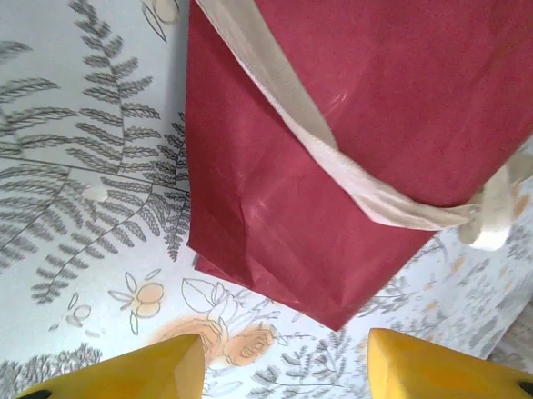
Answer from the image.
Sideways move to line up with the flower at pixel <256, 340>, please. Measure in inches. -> 0.5 in left
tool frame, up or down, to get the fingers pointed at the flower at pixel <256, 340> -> down
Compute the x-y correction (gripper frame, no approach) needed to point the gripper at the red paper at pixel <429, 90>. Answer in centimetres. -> 6.0 cm right, 5.6 cm up
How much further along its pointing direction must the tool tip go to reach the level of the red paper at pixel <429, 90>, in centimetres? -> approximately 8.2 cm
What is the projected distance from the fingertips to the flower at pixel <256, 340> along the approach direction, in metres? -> approximately 0.078 m
